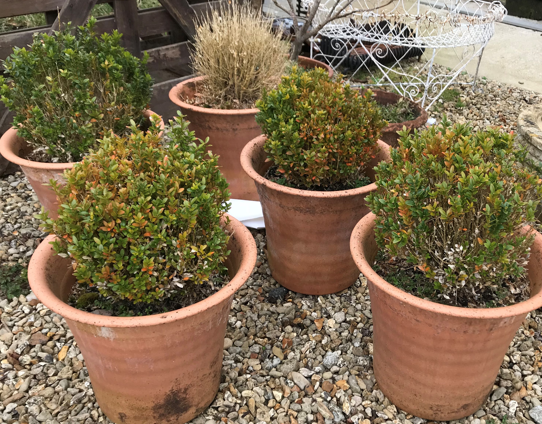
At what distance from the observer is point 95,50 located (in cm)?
328

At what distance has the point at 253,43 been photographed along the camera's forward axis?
12.1 feet

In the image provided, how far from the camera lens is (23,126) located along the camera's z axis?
10.1 ft

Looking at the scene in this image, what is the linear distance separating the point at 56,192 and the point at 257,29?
242 centimetres

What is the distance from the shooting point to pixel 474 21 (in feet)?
17.1

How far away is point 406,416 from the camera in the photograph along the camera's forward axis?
225 centimetres

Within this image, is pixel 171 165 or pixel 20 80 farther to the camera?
pixel 20 80

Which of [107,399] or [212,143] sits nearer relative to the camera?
[107,399]

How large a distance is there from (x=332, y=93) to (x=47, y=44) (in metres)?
1.83

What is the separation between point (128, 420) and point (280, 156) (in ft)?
5.08

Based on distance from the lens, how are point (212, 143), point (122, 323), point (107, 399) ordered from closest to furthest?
point (122, 323) → point (107, 399) → point (212, 143)

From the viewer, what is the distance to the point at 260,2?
199 inches

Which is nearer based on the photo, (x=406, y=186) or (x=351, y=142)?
(x=406, y=186)

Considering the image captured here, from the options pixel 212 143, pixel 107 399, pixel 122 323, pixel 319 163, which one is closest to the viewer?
pixel 122 323

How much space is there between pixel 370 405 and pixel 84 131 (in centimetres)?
228

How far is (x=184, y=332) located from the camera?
192 cm

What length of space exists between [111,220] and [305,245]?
1.27m

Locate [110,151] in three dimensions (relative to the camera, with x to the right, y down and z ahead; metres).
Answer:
(-0.69, -0.26, 2.08)

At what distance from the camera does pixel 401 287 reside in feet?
7.20

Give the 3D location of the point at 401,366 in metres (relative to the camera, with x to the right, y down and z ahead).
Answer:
(0.59, 0.70, 2.16)

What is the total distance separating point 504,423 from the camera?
2186 millimetres

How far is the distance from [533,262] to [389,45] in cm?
481

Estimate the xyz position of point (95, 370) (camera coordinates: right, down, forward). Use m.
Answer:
(-0.75, 0.68, 2.06)
